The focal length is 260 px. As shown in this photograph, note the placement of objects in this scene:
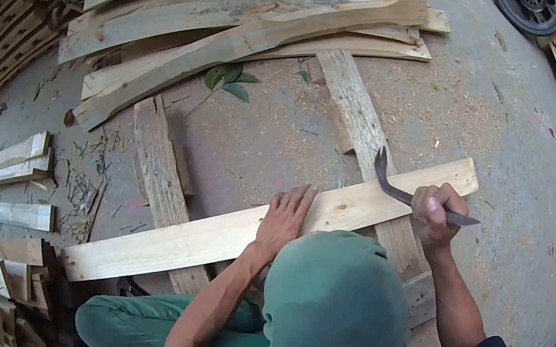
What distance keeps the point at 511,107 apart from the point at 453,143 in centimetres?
48.2

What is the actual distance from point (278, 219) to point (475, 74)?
3.215 ft

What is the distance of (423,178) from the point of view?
550 mm

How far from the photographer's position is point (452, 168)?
571 millimetres

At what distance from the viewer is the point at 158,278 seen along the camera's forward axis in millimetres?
673

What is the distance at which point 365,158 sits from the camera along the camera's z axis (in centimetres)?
58.7

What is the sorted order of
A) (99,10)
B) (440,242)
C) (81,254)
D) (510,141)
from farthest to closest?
(510,141)
(99,10)
(81,254)
(440,242)

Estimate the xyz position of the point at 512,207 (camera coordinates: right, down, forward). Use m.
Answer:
(0.903, 0.109, 0.672)

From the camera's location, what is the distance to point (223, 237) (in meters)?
0.53

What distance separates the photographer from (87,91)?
657 mm

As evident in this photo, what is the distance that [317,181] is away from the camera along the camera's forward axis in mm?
665

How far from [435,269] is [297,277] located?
0.28 m

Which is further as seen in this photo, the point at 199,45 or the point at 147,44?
the point at 147,44

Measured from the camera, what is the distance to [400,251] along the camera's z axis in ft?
1.83

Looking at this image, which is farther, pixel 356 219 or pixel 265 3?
pixel 265 3

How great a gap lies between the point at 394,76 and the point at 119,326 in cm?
96.2

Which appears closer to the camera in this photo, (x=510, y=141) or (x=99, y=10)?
(x=99, y=10)

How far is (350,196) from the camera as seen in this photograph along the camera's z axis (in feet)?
1.80

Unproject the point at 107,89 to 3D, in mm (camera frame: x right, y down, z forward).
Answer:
(-514, -265, 620)

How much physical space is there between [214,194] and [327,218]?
29.7 centimetres

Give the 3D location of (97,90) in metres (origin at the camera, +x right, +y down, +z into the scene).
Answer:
(-0.569, -0.274, 0.633)

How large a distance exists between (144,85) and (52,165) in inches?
19.97

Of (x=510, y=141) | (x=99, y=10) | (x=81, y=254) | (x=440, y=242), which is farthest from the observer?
(x=510, y=141)
